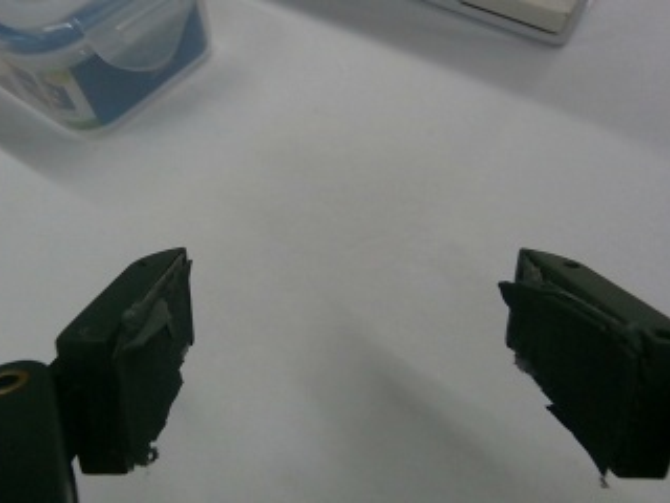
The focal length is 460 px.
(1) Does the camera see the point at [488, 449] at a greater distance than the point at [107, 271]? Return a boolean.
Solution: False
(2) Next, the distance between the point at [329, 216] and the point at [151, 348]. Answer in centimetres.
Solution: 10.5
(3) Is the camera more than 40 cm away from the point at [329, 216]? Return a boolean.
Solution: False
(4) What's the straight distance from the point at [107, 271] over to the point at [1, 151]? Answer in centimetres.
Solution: 8.2
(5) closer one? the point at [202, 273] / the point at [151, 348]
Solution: point at [151, 348]
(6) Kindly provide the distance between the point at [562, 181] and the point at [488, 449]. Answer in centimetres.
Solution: 10.7
